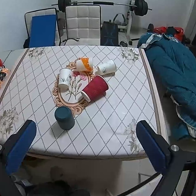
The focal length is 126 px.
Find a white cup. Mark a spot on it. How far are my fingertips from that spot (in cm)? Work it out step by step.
Where the fingertips would meet: at (86, 120), depth: about 12.9 cm
White cup: at (64, 78), depth: about 59.1 cm
Ahead = object depth - fingertip depth = 59.1 - 12.9 = 46.2 cm
Right of the fingertips: about -9.8 cm
Down from the fingertips: about -7.3 cm
Total distance = sqrt(ahead^2 + right^2 + down^2) = sqrt(46.2^2 + (-9.8)^2 + (-7.3)^2) = 47.8 cm
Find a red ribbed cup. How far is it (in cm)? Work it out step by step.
Position in the image: (95, 90)
Edge pixels: (86, 100), (104, 79)
Span in the image = sqrt((104 - 86)^2 + (100 - 79)^2) = 28 px
Real span: about 12.1 cm
Depth = focal length * real span / span in the image = 126 * 12.1 / 28 = 54.4 cm
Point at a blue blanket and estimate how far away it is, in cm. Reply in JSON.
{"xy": [186, 81], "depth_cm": 98.6}
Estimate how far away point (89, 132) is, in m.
0.486
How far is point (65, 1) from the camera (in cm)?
164.6
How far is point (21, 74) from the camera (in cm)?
69.5
